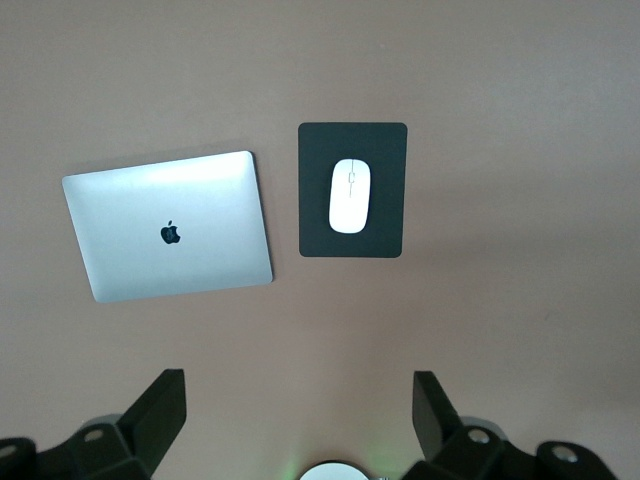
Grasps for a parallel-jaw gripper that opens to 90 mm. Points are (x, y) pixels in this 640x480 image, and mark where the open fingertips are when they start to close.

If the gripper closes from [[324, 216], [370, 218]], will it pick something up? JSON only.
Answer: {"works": true}

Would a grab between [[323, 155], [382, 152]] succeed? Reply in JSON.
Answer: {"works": false, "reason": "misses"}

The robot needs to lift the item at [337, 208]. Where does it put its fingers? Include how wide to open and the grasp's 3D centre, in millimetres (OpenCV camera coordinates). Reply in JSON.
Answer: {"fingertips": [[324, 194], [374, 196]], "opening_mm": 77, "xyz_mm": [40, -75, 601]}

